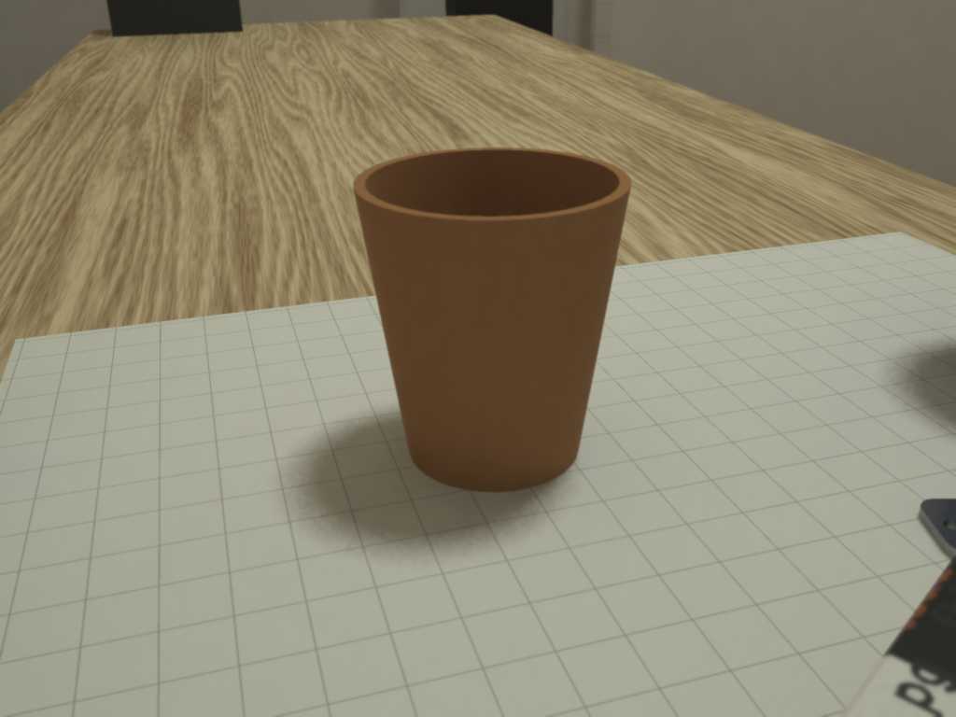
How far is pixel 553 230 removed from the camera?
21.7 centimetres

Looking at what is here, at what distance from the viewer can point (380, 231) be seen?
229 mm

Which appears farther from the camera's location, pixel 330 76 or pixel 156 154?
pixel 330 76

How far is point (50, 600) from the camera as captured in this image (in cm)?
21.9

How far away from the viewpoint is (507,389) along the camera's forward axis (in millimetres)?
239

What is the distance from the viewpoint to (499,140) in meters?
0.653

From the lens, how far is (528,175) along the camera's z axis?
27.6 cm

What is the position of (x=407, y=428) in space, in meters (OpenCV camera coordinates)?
(-0.020, 0.020, 0.265)

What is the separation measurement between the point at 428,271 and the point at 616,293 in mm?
179

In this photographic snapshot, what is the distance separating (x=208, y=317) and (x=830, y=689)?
0.878 ft

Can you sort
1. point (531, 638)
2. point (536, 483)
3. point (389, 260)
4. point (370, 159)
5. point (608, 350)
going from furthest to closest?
point (370, 159)
point (608, 350)
point (536, 483)
point (389, 260)
point (531, 638)

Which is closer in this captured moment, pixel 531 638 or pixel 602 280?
pixel 531 638

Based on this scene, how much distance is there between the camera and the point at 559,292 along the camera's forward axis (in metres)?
0.228

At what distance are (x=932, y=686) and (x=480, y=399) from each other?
0.141 m

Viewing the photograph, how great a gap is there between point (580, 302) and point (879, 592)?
98 mm

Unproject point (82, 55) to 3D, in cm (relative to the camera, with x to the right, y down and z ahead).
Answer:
(-45.6, -34.9, 107.8)

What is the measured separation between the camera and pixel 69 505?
0.254m

